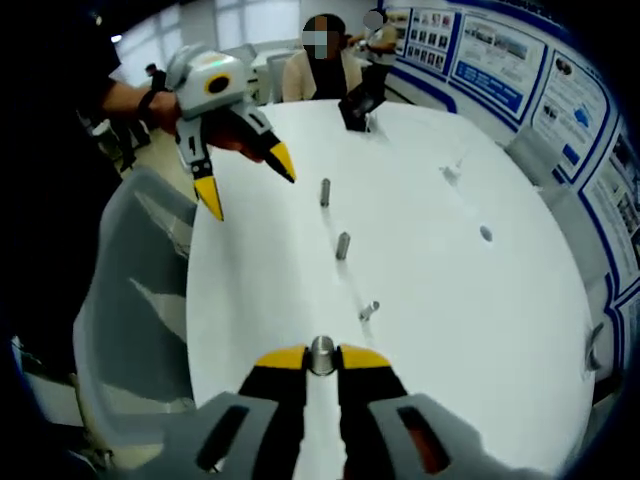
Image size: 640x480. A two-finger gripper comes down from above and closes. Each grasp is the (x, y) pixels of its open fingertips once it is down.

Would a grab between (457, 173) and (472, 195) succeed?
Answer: No

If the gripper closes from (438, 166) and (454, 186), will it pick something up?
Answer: Yes

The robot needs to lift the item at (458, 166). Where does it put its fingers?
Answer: [[445, 163], [461, 180]]

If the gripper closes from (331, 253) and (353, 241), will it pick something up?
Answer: Yes

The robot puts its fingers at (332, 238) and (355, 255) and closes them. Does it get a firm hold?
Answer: Yes

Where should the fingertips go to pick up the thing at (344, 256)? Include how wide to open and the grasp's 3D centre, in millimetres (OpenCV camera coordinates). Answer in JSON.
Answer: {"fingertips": [[332, 260], [352, 235]], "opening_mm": 51, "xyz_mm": [28, 0, 299]}

